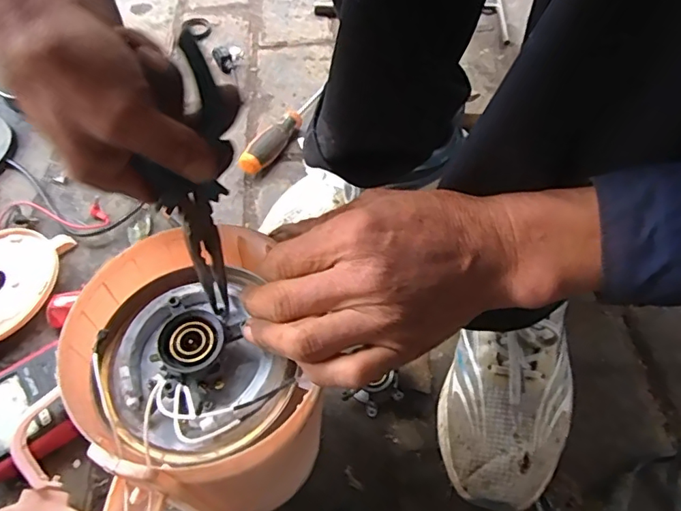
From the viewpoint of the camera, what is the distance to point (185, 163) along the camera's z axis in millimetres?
272

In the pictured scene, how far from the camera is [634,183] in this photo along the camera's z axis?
256 mm

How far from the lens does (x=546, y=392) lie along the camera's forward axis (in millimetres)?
429

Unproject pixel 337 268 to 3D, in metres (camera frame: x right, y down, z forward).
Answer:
(-0.002, 0.006, 0.259)

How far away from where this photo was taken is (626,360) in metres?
0.51

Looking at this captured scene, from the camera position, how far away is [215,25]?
82.8 cm

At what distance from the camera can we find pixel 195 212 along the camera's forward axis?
0.30m

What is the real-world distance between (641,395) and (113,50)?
515 millimetres

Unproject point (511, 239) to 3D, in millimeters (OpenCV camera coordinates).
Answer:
(88, -8, 270)

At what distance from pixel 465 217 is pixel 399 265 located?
0.153 feet

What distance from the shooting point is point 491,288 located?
0.27m

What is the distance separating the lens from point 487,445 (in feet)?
1.34

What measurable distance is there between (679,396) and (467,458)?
0.23 meters

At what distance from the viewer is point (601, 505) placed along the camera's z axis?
0.43 metres

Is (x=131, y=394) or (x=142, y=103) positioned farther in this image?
(x=131, y=394)

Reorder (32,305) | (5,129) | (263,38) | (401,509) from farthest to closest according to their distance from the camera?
1. (263,38)
2. (5,129)
3. (32,305)
4. (401,509)

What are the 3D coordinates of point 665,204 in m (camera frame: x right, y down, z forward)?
(0.152, -0.024, 0.247)

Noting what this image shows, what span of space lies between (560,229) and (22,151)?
679 millimetres

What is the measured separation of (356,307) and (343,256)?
26 millimetres

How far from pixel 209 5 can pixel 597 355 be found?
0.79m

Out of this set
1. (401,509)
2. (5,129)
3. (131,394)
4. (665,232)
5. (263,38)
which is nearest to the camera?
(665,232)

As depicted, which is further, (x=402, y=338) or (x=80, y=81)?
(x=402, y=338)

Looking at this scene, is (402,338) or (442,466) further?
(442,466)
